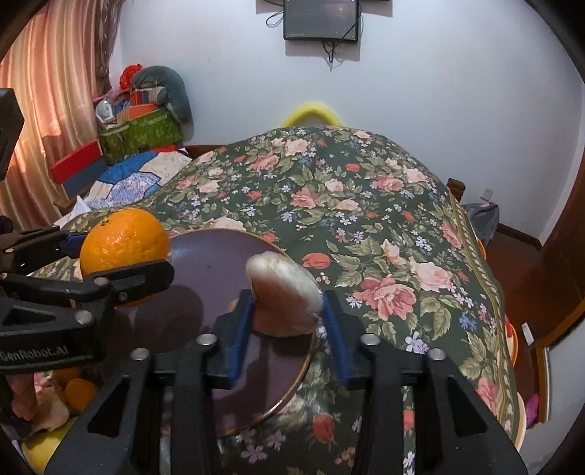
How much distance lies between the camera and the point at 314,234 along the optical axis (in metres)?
0.264

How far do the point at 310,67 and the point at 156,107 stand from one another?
1.043m

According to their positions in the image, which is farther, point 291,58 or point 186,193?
point 291,58

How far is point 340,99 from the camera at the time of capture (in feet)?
3.509

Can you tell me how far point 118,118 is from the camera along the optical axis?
1031 mm

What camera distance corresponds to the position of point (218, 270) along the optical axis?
0.670ft

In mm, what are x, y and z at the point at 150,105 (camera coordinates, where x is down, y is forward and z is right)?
(-921, 1116, -907)

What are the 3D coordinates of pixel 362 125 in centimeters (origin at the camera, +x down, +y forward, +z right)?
(-67.6, 113.4, 44.5)

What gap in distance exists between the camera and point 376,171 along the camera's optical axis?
1.353 feet

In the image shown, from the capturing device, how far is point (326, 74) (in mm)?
987

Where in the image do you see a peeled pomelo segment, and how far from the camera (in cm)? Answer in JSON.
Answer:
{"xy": [283, 292], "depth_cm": 10.9}

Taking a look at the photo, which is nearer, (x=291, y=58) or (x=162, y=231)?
(x=162, y=231)

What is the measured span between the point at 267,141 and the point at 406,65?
3.386ft

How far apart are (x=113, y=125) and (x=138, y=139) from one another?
28.0 cm

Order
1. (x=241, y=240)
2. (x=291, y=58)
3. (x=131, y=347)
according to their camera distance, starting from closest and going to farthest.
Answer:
1. (x=131, y=347)
2. (x=241, y=240)
3. (x=291, y=58)

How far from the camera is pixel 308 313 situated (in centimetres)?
11.6

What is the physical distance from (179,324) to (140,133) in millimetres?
1476

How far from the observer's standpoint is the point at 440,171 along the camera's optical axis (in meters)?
1.132
